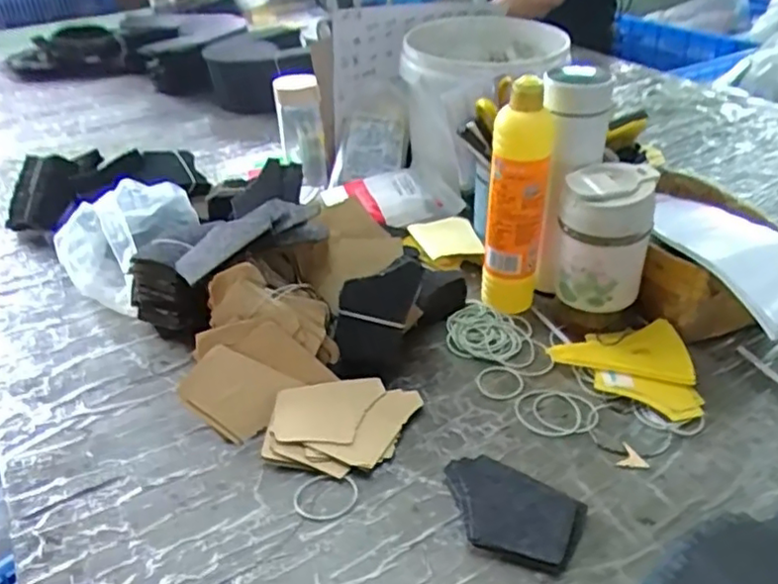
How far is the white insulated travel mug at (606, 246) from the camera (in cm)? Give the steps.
Edge pixels: (613, 163), (594, 313)
Physical span ≈ 14.3 cm
Span in the image = sqrt((613 - 594)^2 + (313 - 163)^2) = 151 px
Focal length ≈ 640 px
Depth = focal length * physical span / span in the image = 640 * 14.3 / 151 = 60.6 cm
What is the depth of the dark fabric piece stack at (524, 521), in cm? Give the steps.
Edge pixels: (444, 471), (581, 534)
Physical span ≈ 10.9 cm
Span in the image = sqrt((581 - 444)^2 + (534 - 471)^2) = 151 px
Depth = focal length * physical span / span in the image = 640 * 10.9 / 151 = 46.2 cm
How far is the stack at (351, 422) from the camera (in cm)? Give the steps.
Edge pixels: (274, 405), (423, 405)
Physical span ≈ 12.5 cm
Span in the image = 423 - 274 = 149 px
Depth = focal length * physical span / span in the image = 640 * 12.5 / 149 = 53.7 cm
